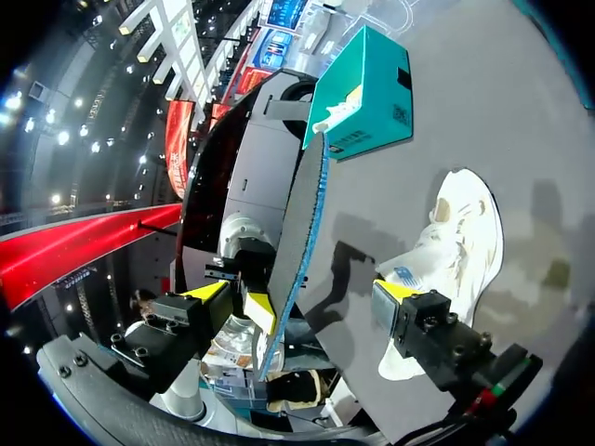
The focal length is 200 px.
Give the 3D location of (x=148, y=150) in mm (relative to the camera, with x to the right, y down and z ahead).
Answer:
(-4754, -1954, 4517)

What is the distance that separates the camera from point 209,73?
17.091 ft

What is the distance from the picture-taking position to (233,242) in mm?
288

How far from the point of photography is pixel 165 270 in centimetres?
516.2

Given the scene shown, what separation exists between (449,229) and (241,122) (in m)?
2.719

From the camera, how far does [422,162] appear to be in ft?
1.051

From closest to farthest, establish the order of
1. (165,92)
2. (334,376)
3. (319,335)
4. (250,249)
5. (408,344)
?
(408,344) → (250,249) → (319,335) → (334,376) → (165,92)

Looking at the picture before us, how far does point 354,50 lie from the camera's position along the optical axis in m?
0.413

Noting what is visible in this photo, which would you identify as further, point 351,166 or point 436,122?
point 351,166

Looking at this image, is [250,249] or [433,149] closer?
[250,249]

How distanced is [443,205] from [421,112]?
0.247 metres

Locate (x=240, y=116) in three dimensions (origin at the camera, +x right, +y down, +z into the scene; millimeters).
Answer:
(-834, -1323, 2358)

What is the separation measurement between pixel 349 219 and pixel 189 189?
244.5cm

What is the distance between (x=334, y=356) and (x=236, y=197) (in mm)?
2274

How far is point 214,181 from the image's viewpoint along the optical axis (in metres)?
2.409

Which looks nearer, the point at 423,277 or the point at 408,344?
the point at 408,344

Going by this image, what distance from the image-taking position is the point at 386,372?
0.161 metres

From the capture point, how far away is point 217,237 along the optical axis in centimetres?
248.7

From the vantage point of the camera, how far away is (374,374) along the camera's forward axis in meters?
0.295

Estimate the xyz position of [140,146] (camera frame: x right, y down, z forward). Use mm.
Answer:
(-4702, -1979, 4083)

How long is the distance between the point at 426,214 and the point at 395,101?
0.238 metres

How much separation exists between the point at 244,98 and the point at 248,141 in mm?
669

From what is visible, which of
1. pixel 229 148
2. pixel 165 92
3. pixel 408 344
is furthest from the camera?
pixel 165 92
